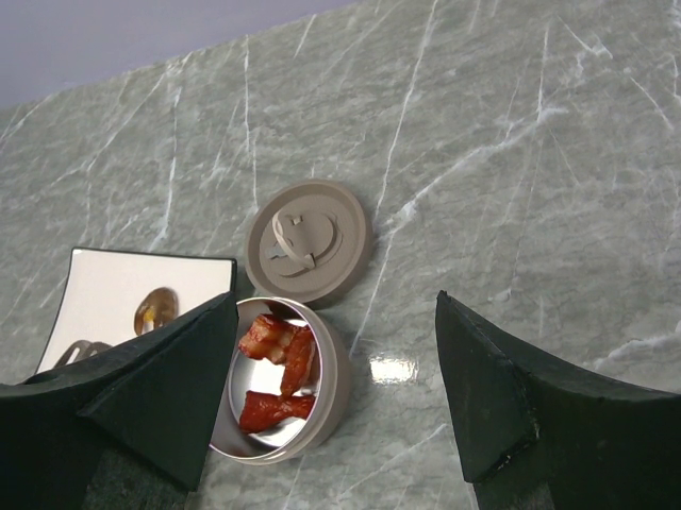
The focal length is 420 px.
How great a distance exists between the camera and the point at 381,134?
390 millimetres

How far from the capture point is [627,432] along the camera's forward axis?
48 millimetres

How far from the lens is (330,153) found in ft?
1.323

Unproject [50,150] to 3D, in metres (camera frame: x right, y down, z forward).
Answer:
(-0.416, -0.144, 0.577)

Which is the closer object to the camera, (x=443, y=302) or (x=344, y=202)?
(x=443, y=302)

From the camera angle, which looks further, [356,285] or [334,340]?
[356,285]

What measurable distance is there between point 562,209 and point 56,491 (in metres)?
0.326

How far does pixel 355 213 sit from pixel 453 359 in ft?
0.780

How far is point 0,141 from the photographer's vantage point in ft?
2.080

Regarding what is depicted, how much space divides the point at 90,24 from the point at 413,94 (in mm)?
431

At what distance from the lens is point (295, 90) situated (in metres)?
0.450

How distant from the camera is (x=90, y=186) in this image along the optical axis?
0.516 m

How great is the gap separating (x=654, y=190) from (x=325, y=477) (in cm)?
31.1

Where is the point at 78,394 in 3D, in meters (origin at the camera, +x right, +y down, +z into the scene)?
(-0.042, 0.022, 0.064)

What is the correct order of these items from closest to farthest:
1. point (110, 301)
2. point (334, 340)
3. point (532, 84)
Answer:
point (334, 340)
point (532, 84)
point (110, 301)

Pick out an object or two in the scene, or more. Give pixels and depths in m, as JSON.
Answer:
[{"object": "round metal lunch box", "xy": [331, 404], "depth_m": 0.276}]

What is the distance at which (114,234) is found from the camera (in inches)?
18.50

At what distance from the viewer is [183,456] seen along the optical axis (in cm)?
10.2
